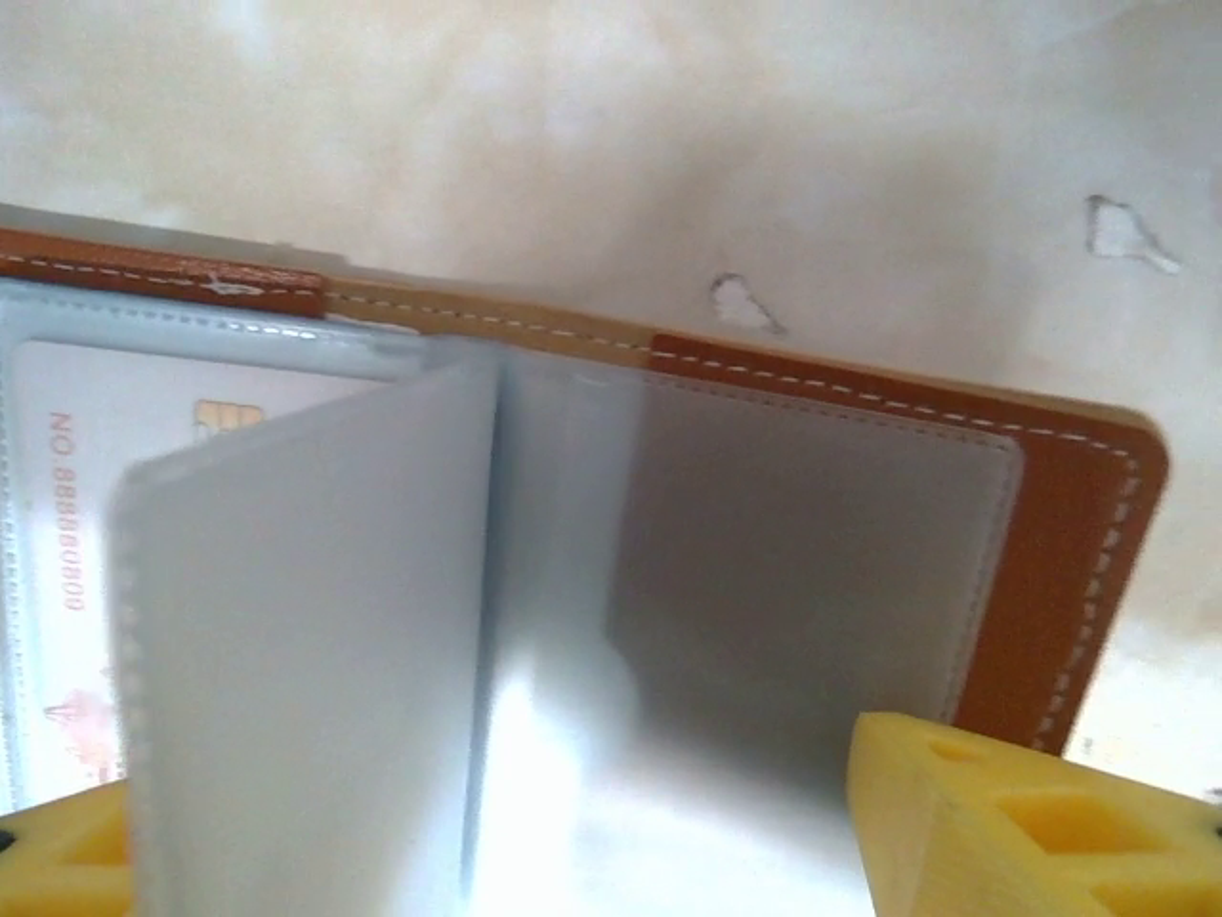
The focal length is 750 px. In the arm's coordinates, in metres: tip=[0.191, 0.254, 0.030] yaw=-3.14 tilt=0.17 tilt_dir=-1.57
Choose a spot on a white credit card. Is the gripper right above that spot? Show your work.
White credit card: pixel (96, 411)
Where the gripper would land: (615, 714)
Offset right in the image ≈ -0.065 m
Offset up in the image ≈ 0.041 m
Image right, in the arm's axes = (cos(yaw), sin(yaw)) = (cos(-3.14), sin(-3.14)) = (-1.000, -0.002)
Image up, in the arm's axes = (-sin(yaw), cos(yaw)) = (0.002, -1.000)
Move = offset right × image right + offset up × image up = -0.065 × (-1.000, -0.002) + 0.041 × (0.002, -1.000) = (0.065, -0.041) m
Target = tip + move = (0.191, 0.254) + (0.065, -0.041) = (0.256, 0.213) m
Distance to move = √(0.065² + (-0.041)²) = 0.077 m
Lined up (within 0.02 m)? 0.077 ≥ 0.02, so no
